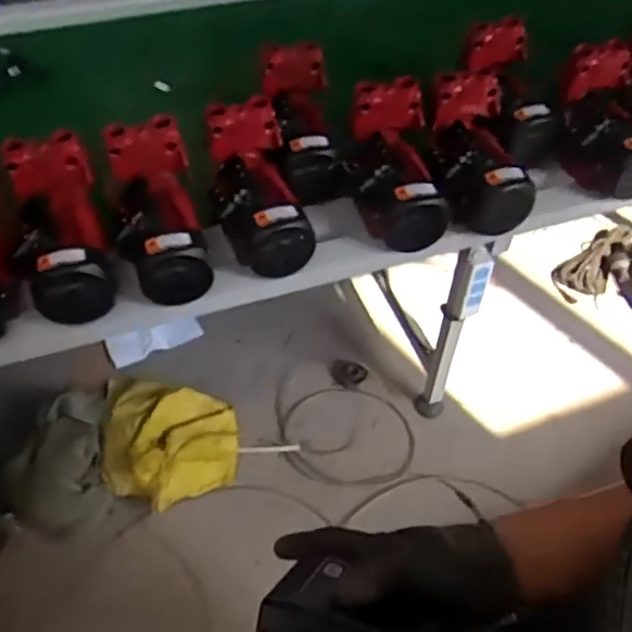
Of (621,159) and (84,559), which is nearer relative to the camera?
(621,159)

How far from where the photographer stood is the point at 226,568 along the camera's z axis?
1.472m

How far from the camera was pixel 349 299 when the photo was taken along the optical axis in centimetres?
183.6

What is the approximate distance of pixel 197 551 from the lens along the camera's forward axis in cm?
148.2

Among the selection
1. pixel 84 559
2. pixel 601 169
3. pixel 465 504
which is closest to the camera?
pixel 601 169

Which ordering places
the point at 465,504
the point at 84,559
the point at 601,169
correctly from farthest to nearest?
the point at 465,504
the point at 84,559
the point at 601,169

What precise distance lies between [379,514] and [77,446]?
2.479ft

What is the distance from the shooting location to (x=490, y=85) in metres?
1.079

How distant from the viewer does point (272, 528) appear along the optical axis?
153.4 cm

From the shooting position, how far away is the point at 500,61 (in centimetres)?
117.9

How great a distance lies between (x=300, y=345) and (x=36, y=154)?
1.049m

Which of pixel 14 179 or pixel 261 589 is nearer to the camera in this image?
pixel 14 179

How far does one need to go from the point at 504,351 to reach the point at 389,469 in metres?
0.459

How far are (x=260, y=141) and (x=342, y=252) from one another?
226 millimetres

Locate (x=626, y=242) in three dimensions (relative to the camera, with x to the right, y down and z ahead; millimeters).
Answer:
(913, -216, 1912)

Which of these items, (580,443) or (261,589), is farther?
(580,443)

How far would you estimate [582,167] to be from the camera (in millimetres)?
1126

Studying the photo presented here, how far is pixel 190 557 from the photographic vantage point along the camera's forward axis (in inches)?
57.83

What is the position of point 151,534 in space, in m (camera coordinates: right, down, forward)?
(-0.375, 0.498, 1.478)

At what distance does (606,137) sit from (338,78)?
0.481 meters

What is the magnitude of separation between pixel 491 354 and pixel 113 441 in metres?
1.004

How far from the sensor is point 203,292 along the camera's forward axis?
1020mm

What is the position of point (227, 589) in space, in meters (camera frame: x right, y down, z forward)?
(-0.197, 0.608, 1.445)
